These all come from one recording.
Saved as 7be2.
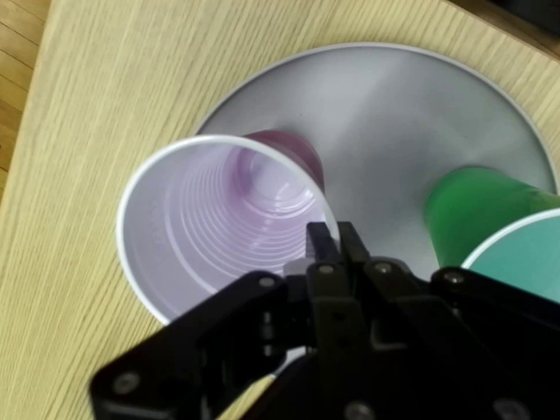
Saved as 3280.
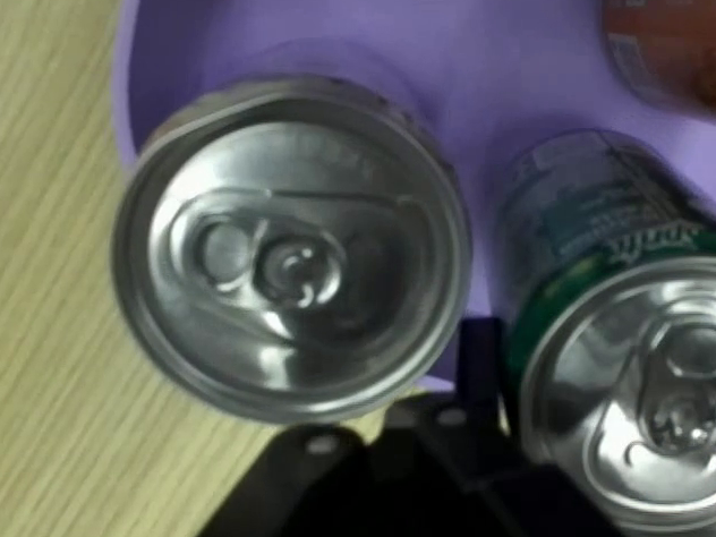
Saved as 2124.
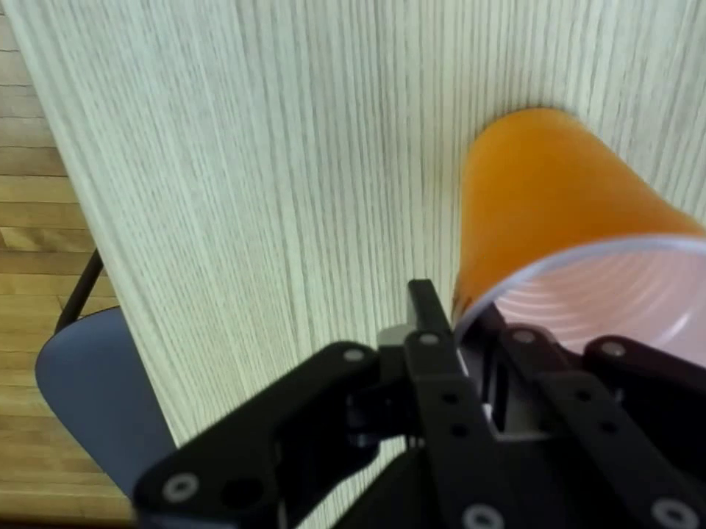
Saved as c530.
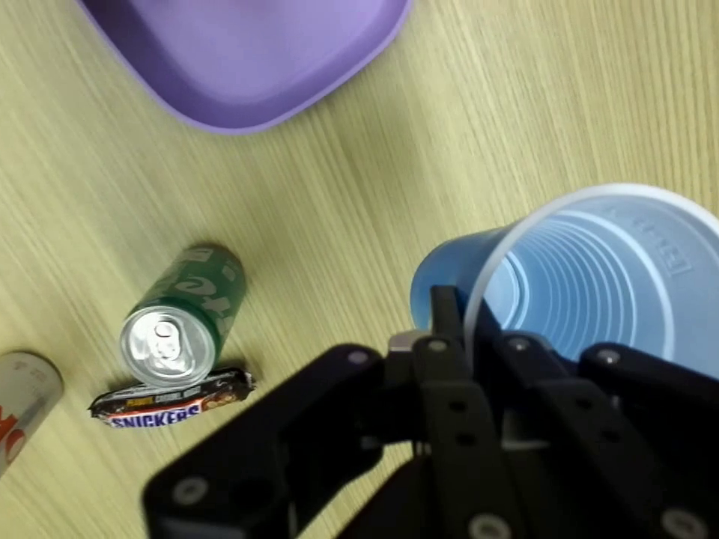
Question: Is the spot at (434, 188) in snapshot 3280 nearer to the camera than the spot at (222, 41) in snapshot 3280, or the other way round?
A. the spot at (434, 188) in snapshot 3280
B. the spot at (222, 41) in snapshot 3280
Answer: A.

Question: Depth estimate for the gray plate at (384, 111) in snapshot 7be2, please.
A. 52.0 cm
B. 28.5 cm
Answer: B.

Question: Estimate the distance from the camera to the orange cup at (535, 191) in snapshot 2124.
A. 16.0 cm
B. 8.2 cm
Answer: A.

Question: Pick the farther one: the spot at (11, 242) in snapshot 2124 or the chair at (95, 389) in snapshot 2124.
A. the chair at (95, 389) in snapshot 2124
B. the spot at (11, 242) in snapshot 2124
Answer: B.

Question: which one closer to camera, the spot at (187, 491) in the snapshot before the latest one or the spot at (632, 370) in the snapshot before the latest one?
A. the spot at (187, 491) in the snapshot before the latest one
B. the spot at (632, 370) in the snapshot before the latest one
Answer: A.

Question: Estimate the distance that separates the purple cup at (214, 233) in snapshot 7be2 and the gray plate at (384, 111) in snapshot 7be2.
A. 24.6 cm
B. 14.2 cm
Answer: B.

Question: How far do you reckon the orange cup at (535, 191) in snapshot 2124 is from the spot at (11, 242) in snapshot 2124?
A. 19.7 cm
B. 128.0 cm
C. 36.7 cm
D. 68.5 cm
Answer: B.

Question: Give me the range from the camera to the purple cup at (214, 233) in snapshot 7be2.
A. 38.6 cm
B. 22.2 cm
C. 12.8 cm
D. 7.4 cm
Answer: B.

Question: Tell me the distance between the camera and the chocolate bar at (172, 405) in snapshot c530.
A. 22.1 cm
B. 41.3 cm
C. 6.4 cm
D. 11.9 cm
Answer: B.

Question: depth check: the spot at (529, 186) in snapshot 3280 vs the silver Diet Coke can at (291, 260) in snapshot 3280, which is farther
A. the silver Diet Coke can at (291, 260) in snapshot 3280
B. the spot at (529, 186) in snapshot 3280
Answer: B.

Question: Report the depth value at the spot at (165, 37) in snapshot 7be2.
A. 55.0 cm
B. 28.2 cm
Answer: B.

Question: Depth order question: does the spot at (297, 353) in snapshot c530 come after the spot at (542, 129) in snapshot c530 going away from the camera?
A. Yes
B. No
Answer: A.

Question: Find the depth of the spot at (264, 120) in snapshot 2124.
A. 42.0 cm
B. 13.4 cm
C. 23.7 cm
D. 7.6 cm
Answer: C.

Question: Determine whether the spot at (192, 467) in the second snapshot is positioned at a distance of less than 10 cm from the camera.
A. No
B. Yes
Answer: A.

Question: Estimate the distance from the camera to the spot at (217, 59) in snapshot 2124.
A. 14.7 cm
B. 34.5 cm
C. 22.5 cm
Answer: C.

